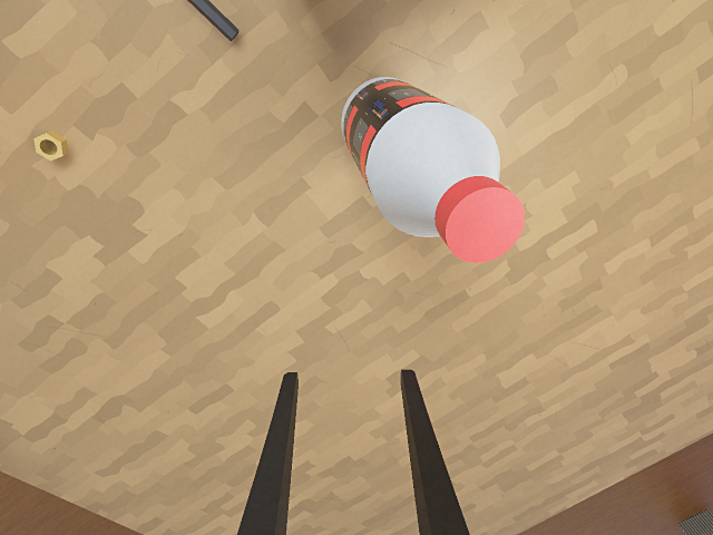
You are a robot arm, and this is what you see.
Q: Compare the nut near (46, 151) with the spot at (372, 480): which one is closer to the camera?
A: The nut near (46, 151)
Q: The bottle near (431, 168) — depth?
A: 17.5 cm
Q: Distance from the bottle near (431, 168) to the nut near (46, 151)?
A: 27.0 cm
